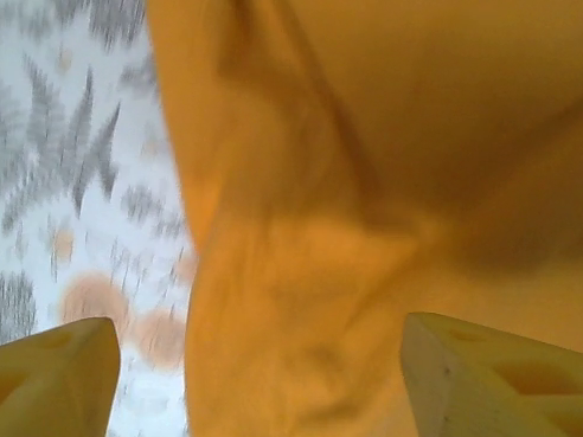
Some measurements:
Euclidean distance to the orange cloth seen at (391, 55) from fingertips:
16.5 cm
